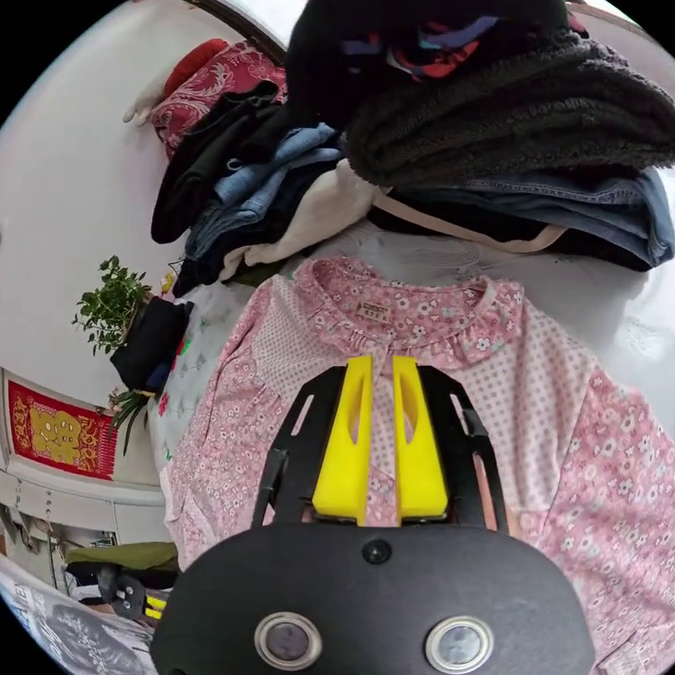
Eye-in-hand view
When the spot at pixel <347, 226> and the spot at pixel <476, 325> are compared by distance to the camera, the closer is the spot at pixel <476, 325>.
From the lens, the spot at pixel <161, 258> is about 99.8 cm away.
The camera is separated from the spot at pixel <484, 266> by 23.1 cm.
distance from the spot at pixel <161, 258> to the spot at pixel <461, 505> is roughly 137.8 cm
